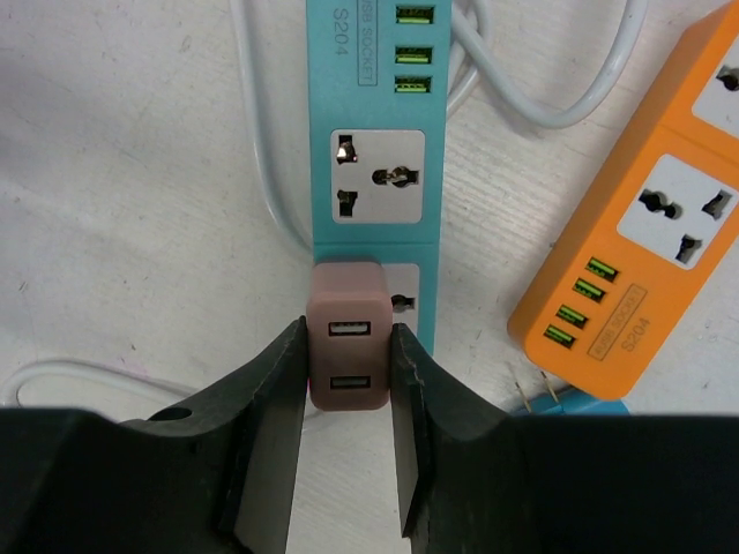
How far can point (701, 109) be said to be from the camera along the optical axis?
165 mm

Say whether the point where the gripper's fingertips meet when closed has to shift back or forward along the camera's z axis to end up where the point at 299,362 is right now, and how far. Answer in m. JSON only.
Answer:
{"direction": "back", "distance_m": 0.040}

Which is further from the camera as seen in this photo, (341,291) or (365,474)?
(365,474)

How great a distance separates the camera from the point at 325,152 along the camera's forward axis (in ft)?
0.529

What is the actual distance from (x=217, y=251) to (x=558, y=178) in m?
0.164

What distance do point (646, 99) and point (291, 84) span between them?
155 millimetres

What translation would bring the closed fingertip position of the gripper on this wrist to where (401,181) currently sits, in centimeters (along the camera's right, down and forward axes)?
(1.8, -5.4, 1.6)

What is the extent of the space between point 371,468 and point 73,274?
0.605ft

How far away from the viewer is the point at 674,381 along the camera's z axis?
211 mm

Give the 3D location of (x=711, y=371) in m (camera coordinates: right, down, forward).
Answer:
(0.159, 0.041, 0.208)

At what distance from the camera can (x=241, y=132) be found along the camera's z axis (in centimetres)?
21.3

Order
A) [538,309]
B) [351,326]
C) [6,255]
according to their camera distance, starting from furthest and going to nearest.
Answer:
[6,255], [538,309], [351,326]

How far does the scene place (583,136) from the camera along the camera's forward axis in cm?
19.9

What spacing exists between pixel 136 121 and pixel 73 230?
65mm

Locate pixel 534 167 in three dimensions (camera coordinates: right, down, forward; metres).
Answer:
(0.074, -0.052, 0.203)

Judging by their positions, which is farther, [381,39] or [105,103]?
[105,103]

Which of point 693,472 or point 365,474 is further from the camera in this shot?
point 365,474

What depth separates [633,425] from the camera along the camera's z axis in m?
0.034

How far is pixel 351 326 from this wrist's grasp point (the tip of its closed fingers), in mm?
14

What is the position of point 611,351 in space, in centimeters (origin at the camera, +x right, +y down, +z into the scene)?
(9.8, 2.7, 18.2)

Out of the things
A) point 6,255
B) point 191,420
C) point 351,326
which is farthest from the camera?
point 6,255

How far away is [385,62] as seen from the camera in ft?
0.503

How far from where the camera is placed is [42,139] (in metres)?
0.223

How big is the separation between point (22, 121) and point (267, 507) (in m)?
0.245

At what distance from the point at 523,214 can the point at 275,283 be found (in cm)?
12.2

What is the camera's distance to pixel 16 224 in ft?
0.761

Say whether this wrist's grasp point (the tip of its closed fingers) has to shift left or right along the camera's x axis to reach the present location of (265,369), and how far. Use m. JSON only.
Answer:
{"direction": "left", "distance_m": 0.017}
